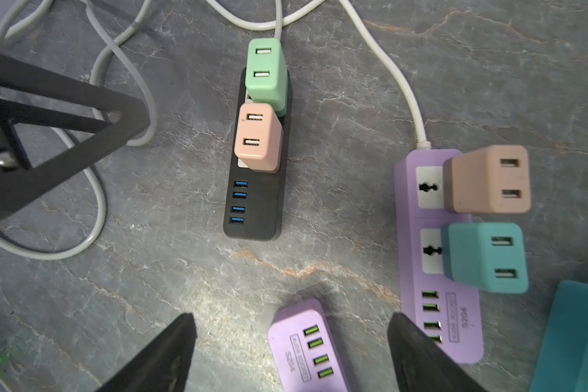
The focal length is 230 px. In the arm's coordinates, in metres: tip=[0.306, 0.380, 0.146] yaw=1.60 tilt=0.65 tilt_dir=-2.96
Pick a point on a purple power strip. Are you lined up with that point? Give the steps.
Purple power strip: pixel (299, 317)
Going straight down, the gripper lands at: (303, 276)
Error right in the image ≈ -0.002 m
Error up in the image ≈ -0.027 m
Image right, in the arm's axes = (cos(yaw), sin(yaw)) = (cos(1.60), sin(1.60)) = (-0.029, 1.000)
Image up, in the arm's axes = (-sin(yaw), cos(yaw)) = (-1.000, -0.029)
Move = error right · image right + error up · image up = -0.002 · (-0.029, 1.000) + (-0.027) · (-1.000, -0.029) = (0.027, -0.001) m
Goal = tip + move = (0.306, 0.380) + (0.027, -0.001) = (0.333, 0.379) m
Length of the move = √(0.027² + (-0.001)²) = 0.027 m
Lined up (within 0.02 m)? 0.027 ≥ 0.02, so no
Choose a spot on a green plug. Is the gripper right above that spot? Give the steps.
Green plug: pixel (266, 78)
Going straight down, the gripper lands at: (303, 276)
Error right in the image ≈ -0.023 m
Error up in the image ≈ 0.145 m
Image right, in the arm's axes = (cos(yaw), sin(yaw)) = (cos(1.60), sin(1.60)) = (-0.029, 1.000)
Image up, in the arm's axes = (-sin(yaw), cos(yaw)) = (-1.000, -0.029)
Move = error right · image right + error up · image up = -0.023 · (-0.029, 1.000) + 0.145 · (-1.000, -0.029) = (-0.144, -0.027) m
Goal = tip + move = (0.306, 0.380) + (-0.144, -0.027) = (0.162, 0.353) m
Length of the move = √((-0.144)² + (-0.027)²) = 0.147 m
Lined up (within 0.02 m)? 0.147 ≥ 0.02, so no
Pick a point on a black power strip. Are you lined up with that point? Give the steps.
Black power strip: pixel (254, 190)
Going straight down, the gripper lands at: (303, 276)
Error right in the image ≈ -0.042 m
Error up in the image ≈ 0.074 m
Image right, in the arm's axes = (cos(yaw), sin(yaw)) = (cos(1.60), sin(1.60)) = (-0.029, 1.000)
Image up, in the arm's axes = (-sin(yaw), cos(yaw)) = (-1.000, -0.029)
Move = error right · image right + error up · image up = -0.042 · (-0.029, 1.000) + 0.074 · (-1.000, -0.029) = (-0.073, -0.044) m
Goal = tip + move = (0.306, 0.380) + (-0.073, -0.044) = (0.233, 0.336) m
Length of the move = √((-0.073)² + (-0.044)²) = 0.085 m
Lined up (within 0.02 m)? 0.085 ≥ 0.02, so no
